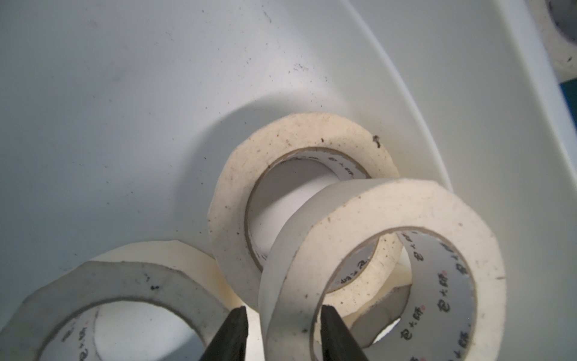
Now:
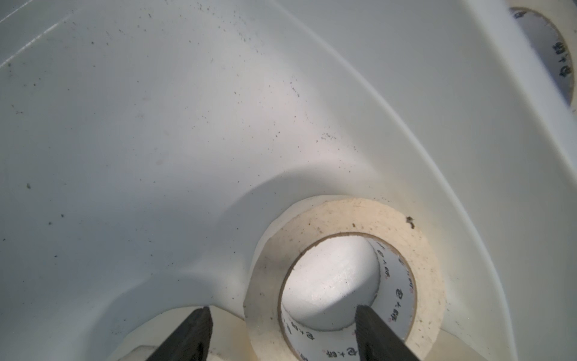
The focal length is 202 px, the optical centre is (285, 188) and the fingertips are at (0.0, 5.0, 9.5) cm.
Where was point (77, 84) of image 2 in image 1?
out of view
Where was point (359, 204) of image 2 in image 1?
[328, 119]
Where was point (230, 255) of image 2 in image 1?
[196, 187]
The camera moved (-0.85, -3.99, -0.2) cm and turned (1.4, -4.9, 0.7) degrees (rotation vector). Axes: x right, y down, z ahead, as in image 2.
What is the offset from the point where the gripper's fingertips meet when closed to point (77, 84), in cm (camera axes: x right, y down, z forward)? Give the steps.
Match in image 1: out of view, so can't triangulate
Depth by eye ~ 12.4 cm
Right of the camera ~ -12.8 cm
Down from the camera ~ -6.0 cm
Offset = (right, down, depth) - fingertips = (-12.8, -6.0, 12.4) - (0.0, 5.0, 9.5) = (-12.8, -11.0, 2.9) cm
Between the fingers? no
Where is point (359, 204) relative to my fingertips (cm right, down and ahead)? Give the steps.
Match in image 1: (328, 119)
Lens distortion: small
With the camera's turn undone = (328, 119) rotated by (-1.4, 4.9, -0.7) degrees = (345, 122)
Parallax in y = 122 - 204 = -82 px
Pixels from centre = 122 - 188 = -66 px
Depth = (focal length * move down - pixels from centre * move ahead) / parallax = (202 * (-3.99) - (-66) * (-0.2)) / (-82) = (-805.98 - 13.2) / (-82) = -819.18 / (-82) = 10.0 cm
Right of the camera = (x - centre x) * depth / focal length = (359 - 285) * 10.0 / 202 = 3.7 cm
Down from the camera = (y - centre y) * depth / focal length = (204 - 188) * 10.0 / 202 = 0.8 cm
Offset = (right, down, depth) - fingertips = (3.7, 0.8, 10.0) - (0.0, 5.0, 9.5) = (3.7, -4.2, 0.5) cm
Between the fingers? no
